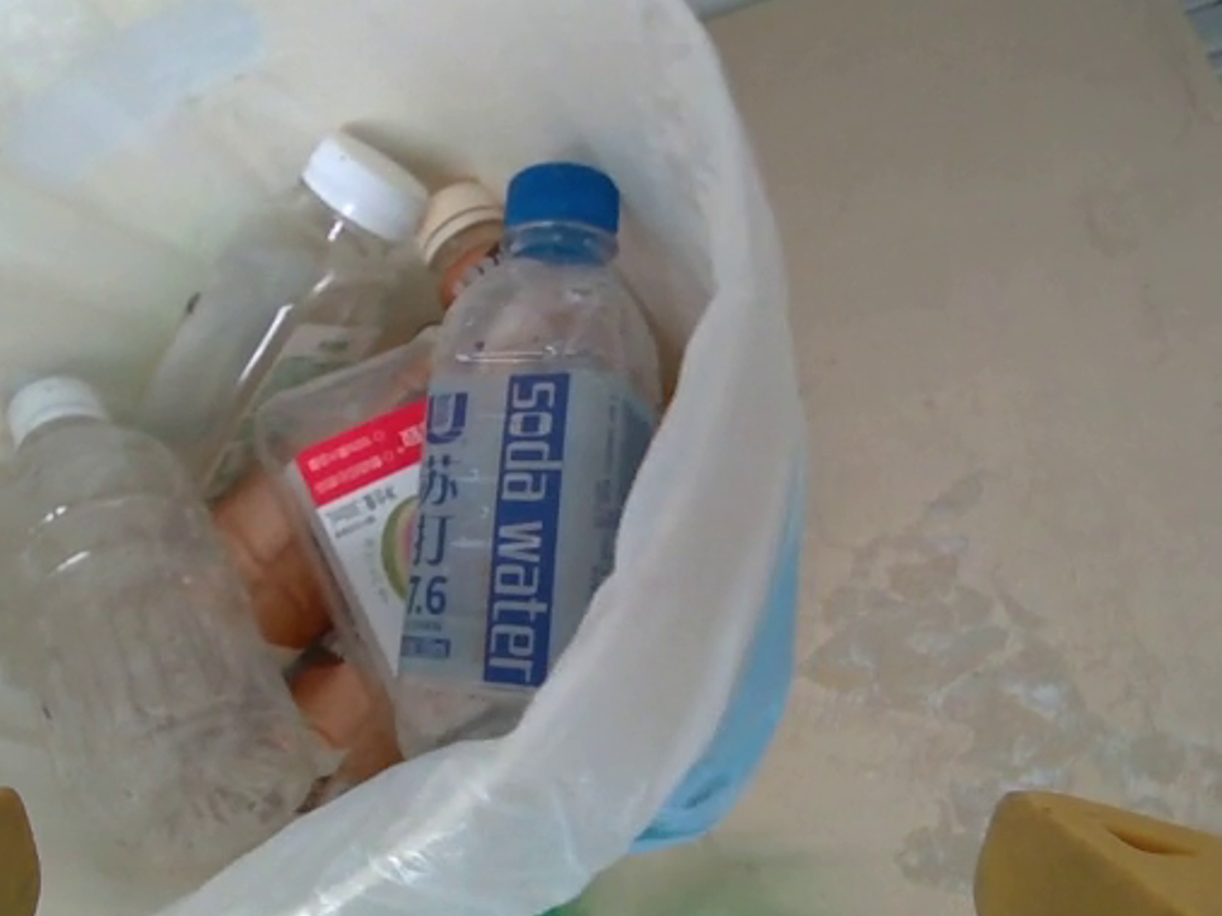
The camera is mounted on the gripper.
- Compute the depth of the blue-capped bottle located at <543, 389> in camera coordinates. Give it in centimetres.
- About 23 cm.
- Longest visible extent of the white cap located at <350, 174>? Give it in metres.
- I make the white cap located at <350, 174> about 0.04 m.
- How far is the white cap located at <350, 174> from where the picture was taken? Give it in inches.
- Depth: 12 in.
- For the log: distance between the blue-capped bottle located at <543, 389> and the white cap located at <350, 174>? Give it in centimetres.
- Close to 12 cm.
